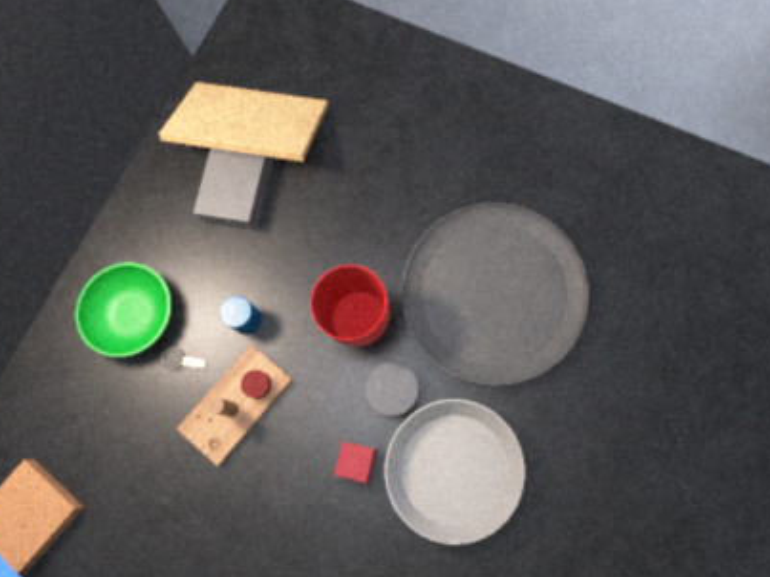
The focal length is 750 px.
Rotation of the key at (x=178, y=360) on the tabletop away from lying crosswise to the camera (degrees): 6 deg
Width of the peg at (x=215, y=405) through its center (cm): 1.6 cm
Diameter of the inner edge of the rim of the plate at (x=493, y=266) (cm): 19.7 cm
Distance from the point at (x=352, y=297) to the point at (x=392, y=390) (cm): 11.4 cm
